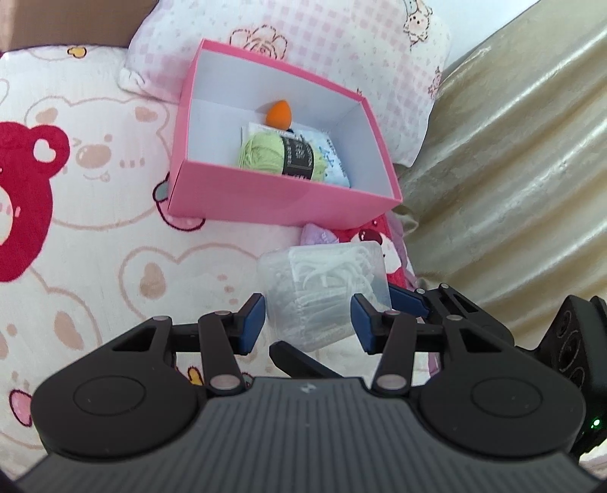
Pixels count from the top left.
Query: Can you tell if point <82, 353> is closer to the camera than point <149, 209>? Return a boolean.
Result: True
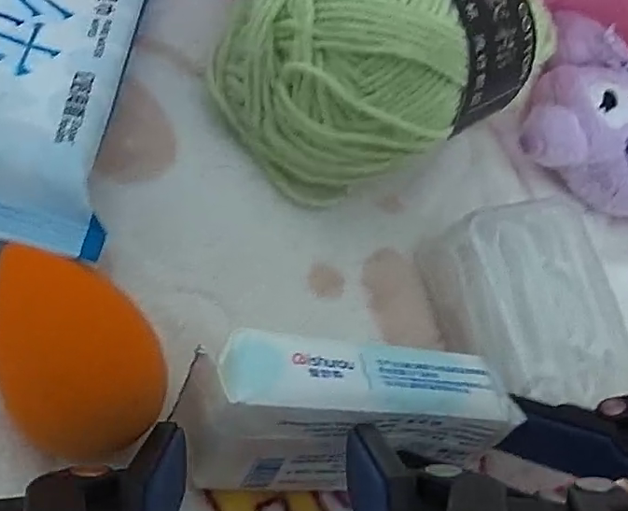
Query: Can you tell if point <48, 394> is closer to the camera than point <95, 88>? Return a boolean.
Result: True
